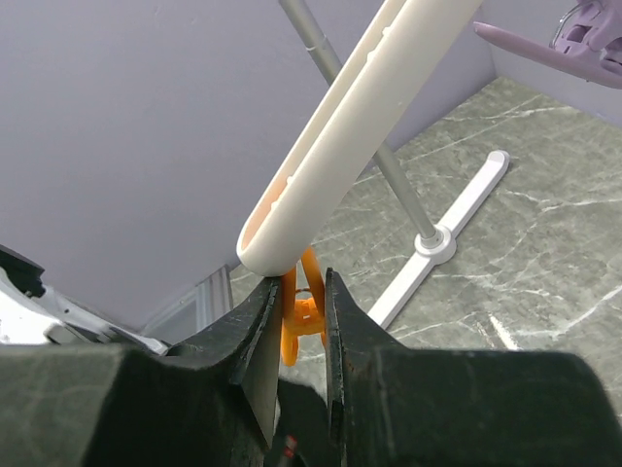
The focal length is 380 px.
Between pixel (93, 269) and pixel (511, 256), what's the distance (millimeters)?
787
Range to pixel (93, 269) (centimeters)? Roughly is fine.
80
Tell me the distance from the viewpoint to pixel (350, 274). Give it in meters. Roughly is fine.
0.66
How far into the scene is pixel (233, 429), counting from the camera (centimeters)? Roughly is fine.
6
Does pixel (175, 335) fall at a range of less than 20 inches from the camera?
No.
